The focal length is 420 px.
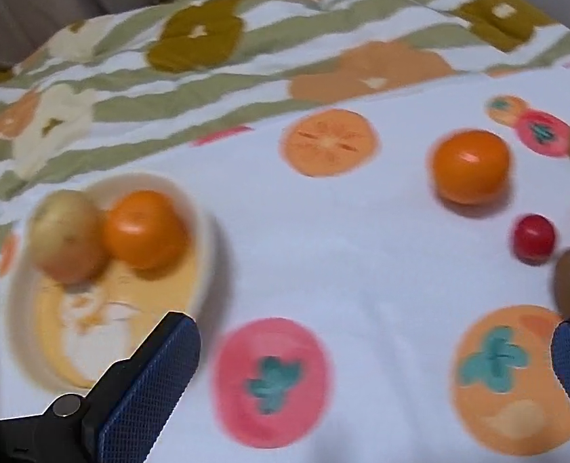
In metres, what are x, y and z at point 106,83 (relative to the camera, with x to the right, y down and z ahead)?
(-0.419, -0.317, 0.847)

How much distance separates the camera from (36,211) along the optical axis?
0.944 feet

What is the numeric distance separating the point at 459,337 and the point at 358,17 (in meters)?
0.717

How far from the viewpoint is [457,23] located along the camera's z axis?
71.2cm

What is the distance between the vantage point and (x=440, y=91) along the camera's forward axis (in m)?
0.366

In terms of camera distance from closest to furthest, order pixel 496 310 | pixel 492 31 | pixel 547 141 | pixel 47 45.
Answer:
pixel 496 310 → pixel 547 141 → pixel 492 31 → pixel 47 45

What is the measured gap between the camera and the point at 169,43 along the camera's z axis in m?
0.885

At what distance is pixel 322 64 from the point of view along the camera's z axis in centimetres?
72.7

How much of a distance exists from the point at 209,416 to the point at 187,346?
0.154 m

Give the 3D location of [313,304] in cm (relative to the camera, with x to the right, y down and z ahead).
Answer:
(1.7, 4.7, 26.7)

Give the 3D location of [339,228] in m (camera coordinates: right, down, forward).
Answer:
(0.039, -0.002, 0.297)

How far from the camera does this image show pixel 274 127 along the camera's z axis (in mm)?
382

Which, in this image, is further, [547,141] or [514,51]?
[514,51]

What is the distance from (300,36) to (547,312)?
0.707 metres

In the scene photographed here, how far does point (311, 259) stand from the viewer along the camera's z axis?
0.942ft

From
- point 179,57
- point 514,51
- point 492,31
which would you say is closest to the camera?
point 514,51

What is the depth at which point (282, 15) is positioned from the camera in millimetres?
781

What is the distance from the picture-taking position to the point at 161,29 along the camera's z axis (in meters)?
0.938

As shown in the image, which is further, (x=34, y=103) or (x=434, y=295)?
(x=34, y=103)

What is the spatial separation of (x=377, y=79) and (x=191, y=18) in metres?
0.515

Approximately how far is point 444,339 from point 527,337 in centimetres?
5.2

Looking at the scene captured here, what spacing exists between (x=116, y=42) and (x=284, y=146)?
0.895 m
